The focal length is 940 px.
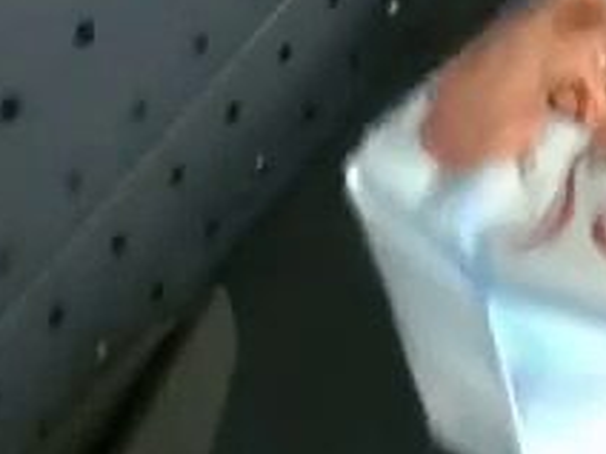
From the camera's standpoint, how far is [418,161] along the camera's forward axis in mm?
161

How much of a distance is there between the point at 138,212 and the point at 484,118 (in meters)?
0.131

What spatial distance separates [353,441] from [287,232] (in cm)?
7.5

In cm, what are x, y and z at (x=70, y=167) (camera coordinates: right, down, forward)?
(-5.4, -1.3, 25.2)

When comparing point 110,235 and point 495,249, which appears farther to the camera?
point 110,235

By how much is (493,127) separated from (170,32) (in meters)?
0.125

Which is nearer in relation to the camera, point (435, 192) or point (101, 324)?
point (435, 192)

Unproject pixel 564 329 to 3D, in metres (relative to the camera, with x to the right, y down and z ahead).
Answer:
(0.038, 0.015, 0.134)

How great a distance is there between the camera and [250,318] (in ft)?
0.937

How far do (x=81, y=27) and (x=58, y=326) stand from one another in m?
0.074

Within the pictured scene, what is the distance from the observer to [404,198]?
158mm

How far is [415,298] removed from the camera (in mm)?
165

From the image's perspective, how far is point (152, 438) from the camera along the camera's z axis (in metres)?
0.105

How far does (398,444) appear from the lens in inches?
9.71

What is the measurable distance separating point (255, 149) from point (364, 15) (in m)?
0.059

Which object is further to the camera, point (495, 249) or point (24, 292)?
point (24, 292)

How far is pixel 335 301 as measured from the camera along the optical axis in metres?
0.280

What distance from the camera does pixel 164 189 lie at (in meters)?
0.274

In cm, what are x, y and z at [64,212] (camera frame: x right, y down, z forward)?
(-5.6, -0.2, 25.3)

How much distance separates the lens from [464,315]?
6.02 inches
